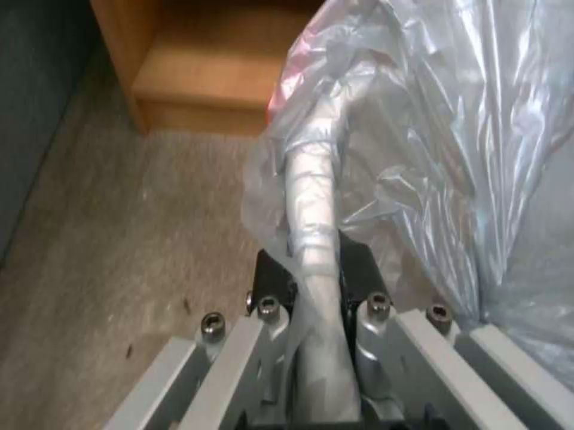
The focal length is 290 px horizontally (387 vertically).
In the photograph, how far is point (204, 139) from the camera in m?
0.478

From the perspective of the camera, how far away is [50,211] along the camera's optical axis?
0.404 m

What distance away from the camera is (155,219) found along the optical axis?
415mm

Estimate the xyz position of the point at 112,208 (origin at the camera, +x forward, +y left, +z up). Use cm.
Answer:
(41.6, 24.8, 1.1)

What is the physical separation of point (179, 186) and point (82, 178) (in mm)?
142

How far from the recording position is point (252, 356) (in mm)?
81

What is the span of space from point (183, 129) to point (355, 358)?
0.449 meters

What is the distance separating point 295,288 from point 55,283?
39.0 centimetres

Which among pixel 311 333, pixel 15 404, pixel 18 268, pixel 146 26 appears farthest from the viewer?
pixel 146 26

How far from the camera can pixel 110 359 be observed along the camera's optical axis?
33.8 cm

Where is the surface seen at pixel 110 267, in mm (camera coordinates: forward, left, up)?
(381, 230, -49)

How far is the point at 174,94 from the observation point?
0.434 metres

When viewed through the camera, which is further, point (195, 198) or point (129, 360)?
point (195, 198)

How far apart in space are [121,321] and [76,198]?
0.536 feet

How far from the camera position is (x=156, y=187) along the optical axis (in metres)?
0.436

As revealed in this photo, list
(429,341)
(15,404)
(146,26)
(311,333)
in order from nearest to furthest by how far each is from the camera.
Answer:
(429,341) → (311,333) → (15,404) → (146,26)

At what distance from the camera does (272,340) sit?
95 mm

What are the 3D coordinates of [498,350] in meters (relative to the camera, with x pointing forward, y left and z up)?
(0.077, -0.056, -0.026)

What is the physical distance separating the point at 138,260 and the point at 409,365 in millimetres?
385

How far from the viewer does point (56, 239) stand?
0.389 meters

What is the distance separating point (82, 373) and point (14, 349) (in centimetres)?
8.2

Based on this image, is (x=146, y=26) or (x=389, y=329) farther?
(x=146, y=26)

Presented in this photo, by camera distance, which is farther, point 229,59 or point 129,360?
point 229,59
